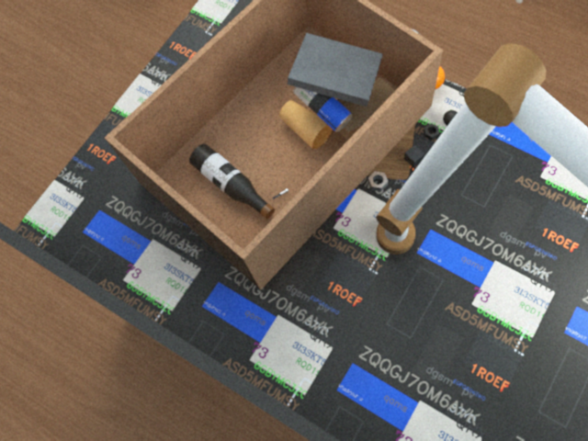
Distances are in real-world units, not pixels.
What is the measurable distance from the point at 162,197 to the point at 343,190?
15.51 inches

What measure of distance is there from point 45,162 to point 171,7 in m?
0.857

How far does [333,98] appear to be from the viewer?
1.375 m

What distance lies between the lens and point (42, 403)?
220.0 centimetres

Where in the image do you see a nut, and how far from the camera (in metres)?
[376, 176], 1.447 metres

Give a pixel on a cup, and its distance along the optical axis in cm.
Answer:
[305,124], 144.8 cm

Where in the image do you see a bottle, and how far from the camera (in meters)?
[228, 178], 1.424 meters

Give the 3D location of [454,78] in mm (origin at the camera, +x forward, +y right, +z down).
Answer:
(2510, 639, -566)

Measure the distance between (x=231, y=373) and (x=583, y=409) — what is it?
0.786 meters

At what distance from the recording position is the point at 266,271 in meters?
1.339

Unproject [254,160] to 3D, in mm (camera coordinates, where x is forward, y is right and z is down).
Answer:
(1501, -94, -142)

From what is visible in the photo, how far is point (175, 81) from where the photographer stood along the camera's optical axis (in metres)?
1.346

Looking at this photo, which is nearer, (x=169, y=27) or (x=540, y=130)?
(x=540, y=130)

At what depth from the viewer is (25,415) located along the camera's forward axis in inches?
86.24

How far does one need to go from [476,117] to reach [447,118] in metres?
0.713

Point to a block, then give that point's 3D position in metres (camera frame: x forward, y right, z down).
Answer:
(413, 156), at (1.432, 0.272, -0.145)

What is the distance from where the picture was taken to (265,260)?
4.211 feet

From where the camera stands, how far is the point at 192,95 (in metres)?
1.427

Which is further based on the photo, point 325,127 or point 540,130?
point 325,127

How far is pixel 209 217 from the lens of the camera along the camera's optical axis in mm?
1459
